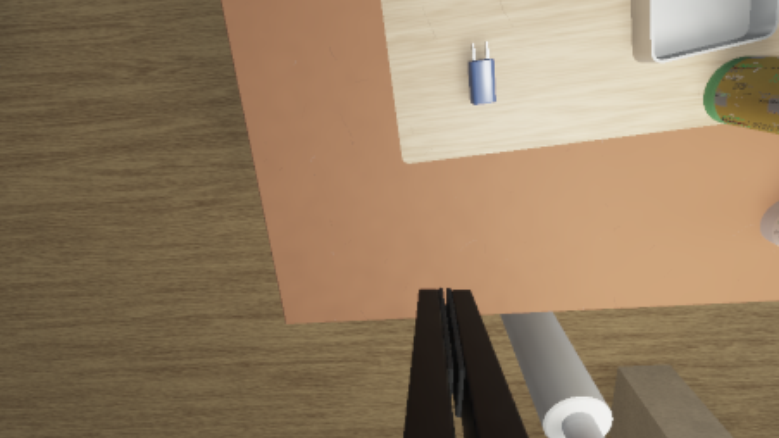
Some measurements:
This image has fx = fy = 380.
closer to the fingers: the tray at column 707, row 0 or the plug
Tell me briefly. The nearer one: the plug.
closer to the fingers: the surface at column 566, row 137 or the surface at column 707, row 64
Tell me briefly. The nearer one: the surface at column 566, row 137.
